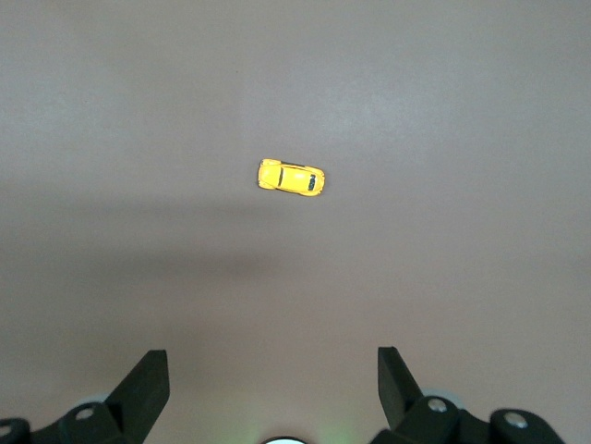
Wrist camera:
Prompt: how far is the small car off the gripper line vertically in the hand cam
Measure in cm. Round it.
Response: Nudge it 8 cm up.

